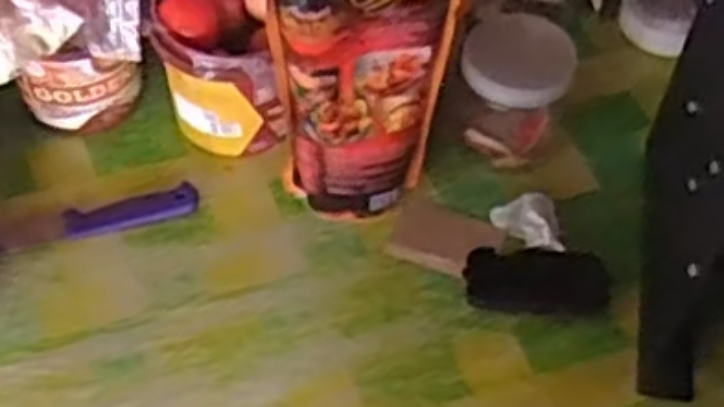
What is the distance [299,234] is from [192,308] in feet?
0.368

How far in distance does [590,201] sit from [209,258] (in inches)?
13.81

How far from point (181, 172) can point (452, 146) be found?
23.6 cm

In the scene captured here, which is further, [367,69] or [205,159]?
[205,159]

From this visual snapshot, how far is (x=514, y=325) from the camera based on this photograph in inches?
33.24

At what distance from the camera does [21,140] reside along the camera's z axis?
94.8 cm

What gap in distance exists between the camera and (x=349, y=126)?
2.726 feet

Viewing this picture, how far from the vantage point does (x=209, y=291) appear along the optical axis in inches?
33.82

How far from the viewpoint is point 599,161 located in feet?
3.331

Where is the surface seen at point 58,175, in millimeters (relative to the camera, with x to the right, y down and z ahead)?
(-263, -24, 936)

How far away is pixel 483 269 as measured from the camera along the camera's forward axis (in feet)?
2.815

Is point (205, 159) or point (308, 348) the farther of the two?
point (205, 159)

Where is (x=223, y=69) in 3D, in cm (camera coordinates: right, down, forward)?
(-10.7, -10.3, 84.1)

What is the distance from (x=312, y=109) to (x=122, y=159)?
0.692 ft

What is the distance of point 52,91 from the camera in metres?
0.900

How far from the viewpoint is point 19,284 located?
0.856 metres

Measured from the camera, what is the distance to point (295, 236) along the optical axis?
89.6 centimetres

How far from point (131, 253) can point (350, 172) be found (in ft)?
0.627

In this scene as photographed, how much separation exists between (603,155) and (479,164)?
144mm

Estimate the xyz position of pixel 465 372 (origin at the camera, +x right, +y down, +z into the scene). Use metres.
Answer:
(0.080, 0.132, 0.834)
